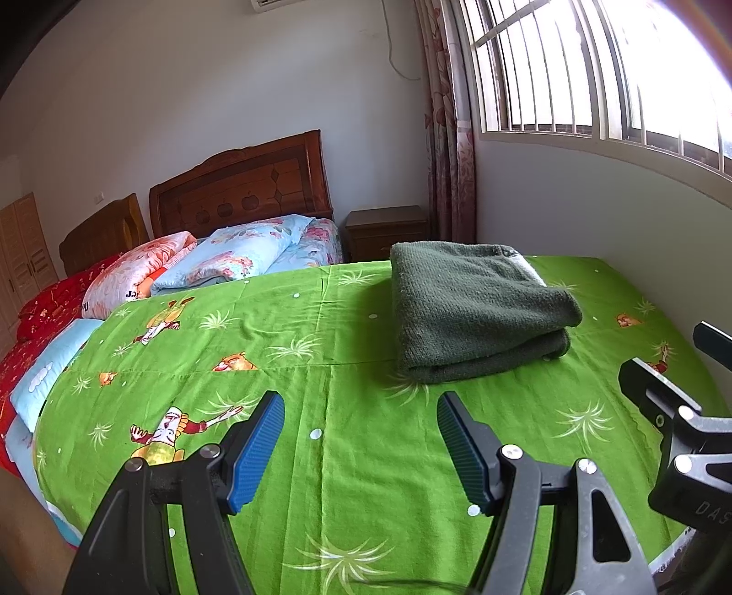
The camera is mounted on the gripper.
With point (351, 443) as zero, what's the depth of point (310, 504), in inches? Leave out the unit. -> -1.7
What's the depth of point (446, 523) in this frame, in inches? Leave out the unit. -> 6.1
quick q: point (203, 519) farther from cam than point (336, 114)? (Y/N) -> N
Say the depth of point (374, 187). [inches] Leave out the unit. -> 64.0
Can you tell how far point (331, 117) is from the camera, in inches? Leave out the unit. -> 54.5
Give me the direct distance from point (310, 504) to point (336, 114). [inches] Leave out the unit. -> 71.7
